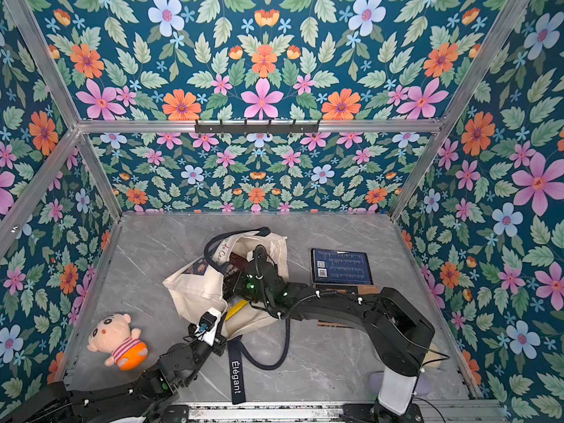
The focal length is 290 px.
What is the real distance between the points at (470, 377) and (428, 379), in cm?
16.1
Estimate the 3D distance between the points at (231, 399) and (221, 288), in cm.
31.7
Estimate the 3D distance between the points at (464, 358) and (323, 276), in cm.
48.8
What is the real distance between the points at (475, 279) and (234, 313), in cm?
72.6
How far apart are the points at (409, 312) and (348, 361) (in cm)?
40.7
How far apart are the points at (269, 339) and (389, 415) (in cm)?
35.4
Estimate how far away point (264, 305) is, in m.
0.706
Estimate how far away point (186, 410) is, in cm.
76.4
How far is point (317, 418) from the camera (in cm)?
76.3
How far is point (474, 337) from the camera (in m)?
0.867
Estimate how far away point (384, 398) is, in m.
0.633
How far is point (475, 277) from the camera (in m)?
0.864
